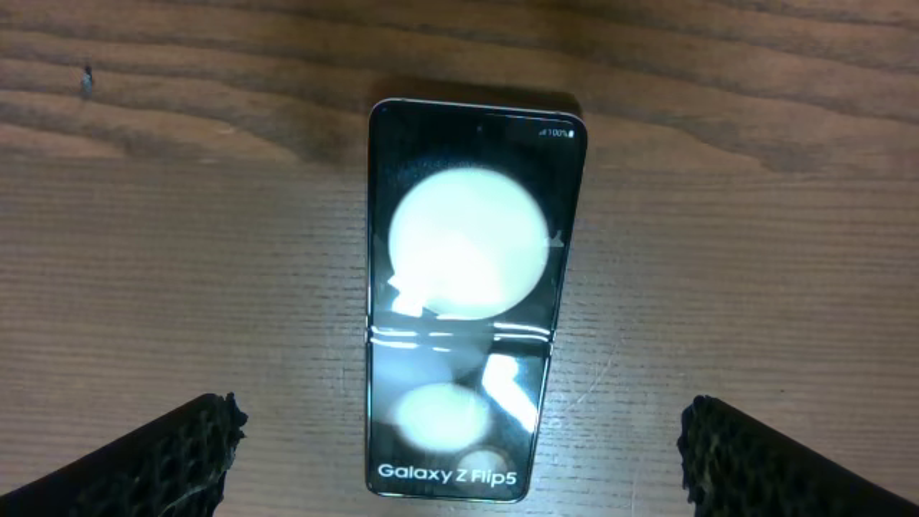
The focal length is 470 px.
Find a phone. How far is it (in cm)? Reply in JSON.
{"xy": [477, 165], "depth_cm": 15.2}
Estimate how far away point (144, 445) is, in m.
0.071
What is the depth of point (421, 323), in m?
0.171
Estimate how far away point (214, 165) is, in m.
0.160
